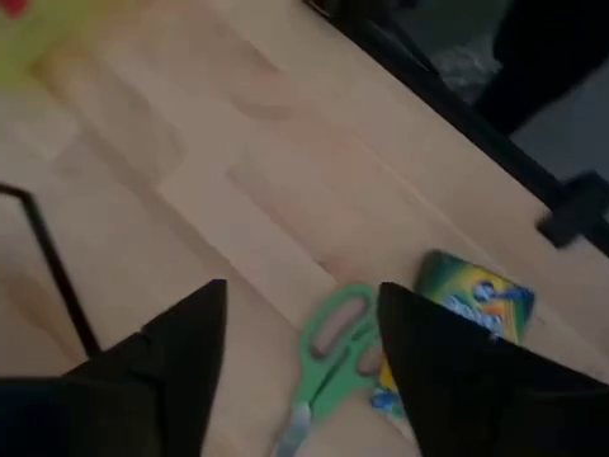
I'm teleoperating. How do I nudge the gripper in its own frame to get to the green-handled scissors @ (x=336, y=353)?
3.5cm to the right / 12.7cm down / 15.1cm forward
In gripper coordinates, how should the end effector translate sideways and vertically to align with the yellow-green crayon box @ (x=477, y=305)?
12.1cm to the right / 7.8cm down
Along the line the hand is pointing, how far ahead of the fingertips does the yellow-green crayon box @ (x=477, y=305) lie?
About 13.5cm
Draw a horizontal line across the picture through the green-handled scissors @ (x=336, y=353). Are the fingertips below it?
No
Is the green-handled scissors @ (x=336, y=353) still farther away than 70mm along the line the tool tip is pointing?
Yes
